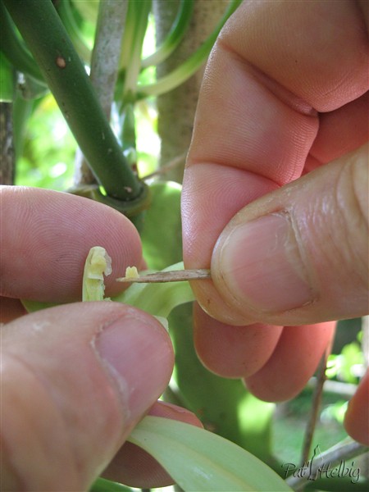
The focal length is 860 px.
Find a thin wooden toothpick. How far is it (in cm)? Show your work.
Position in the image: (170, 276)
Opposite edges: (116, 280), (209, 273)
Apparent span = sqrt((209 - 116)^2 + (280 - 273)^2) = 93 px
Real span ≈ 1.7 cm
Depth = focal length * real span / apparent span = 860 * 1.7 / 93 = 15.7 cm
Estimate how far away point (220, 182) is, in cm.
18.4
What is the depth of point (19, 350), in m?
0.13
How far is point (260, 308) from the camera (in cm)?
15.9
